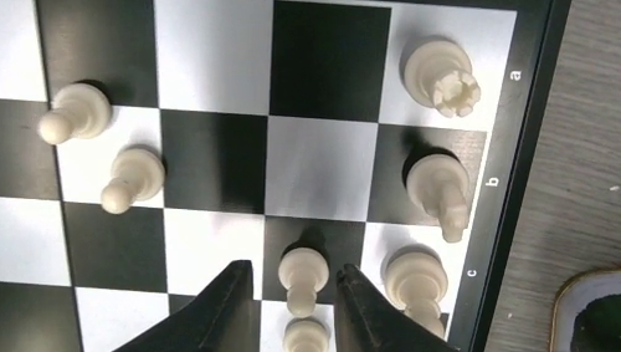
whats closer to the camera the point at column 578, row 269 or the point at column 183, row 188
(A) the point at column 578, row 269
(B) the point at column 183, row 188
B
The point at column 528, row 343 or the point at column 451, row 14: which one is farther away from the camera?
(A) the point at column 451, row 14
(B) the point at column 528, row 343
B
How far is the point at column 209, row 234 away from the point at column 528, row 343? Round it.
5 inches.
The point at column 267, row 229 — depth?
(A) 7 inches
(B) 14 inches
A
